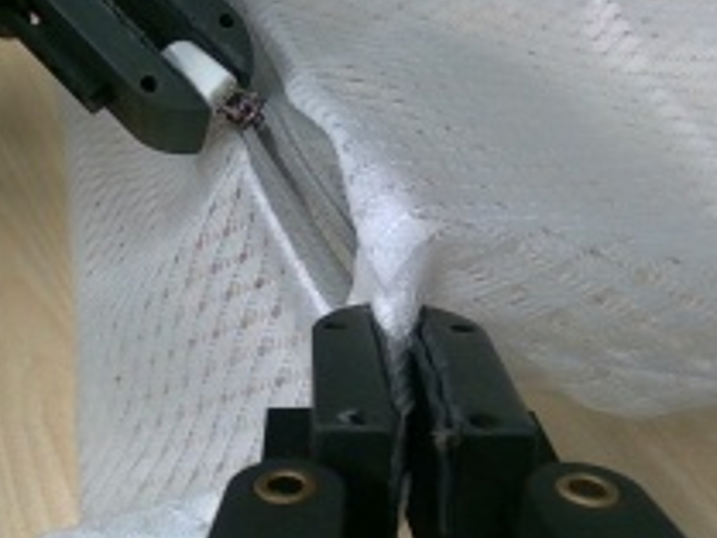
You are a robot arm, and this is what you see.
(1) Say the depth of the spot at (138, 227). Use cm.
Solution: 21.9 centimeters
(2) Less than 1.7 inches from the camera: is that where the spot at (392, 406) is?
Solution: No
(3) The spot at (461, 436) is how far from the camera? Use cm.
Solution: 7.2 centimeters
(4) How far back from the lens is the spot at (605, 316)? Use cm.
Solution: 13.4 centimeters
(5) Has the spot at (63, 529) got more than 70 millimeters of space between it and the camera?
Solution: Yes
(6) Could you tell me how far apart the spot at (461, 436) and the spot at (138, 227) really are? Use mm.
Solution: 167 millimeters
